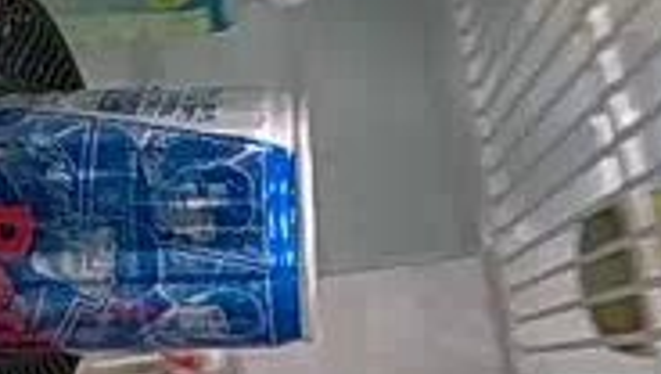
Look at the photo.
the spot at pixel column 325, row 293 range from camera ... 43.4 centimetres
the spot at pixel column 145, row 318 range from camera ... 14.2 centimetres
lens-to-spot at pixel column 454, row 347 distance ... 42.9 centimetres
distance from the spot at pixel column 177, row 109 to the spot at pixel column 206, row 224 ... 2.4 centimetres
